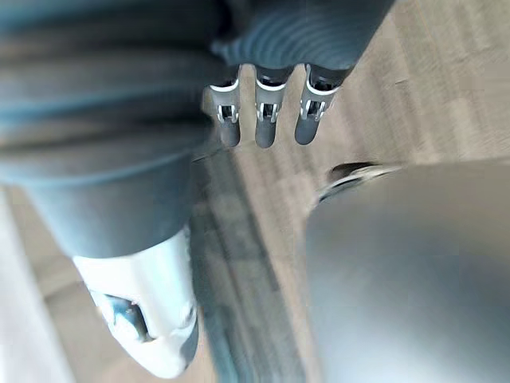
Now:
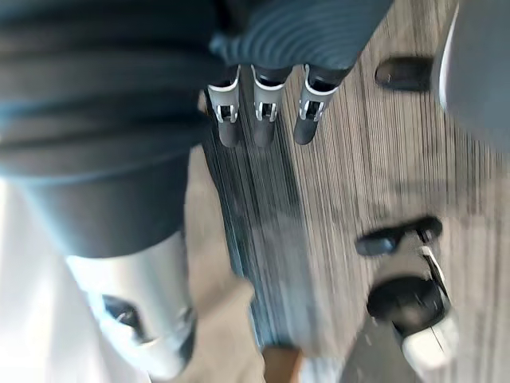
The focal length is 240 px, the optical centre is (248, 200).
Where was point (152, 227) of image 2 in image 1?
on the gripper
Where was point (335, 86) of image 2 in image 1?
on the gripper
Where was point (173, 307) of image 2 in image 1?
on the gripper
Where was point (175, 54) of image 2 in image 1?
on the gripper
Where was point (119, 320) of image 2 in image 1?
on the gripper
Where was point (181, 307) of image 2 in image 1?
on the gripper
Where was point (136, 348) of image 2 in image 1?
on the gripper
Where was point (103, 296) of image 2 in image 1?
on the gripper
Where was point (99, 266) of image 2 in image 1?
on the gripper
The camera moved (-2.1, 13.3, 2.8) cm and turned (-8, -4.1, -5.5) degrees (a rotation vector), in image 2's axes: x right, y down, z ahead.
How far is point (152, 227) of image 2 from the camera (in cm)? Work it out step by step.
Match in image 1: it moves with the camera, so can't triangulate
Estimated depth ≈ 6.7 cm
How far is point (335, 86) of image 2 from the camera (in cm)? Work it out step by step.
Match in image 1: it moves with the camera, so can't triangulate
Estimated depth ≈ 11.5 cm
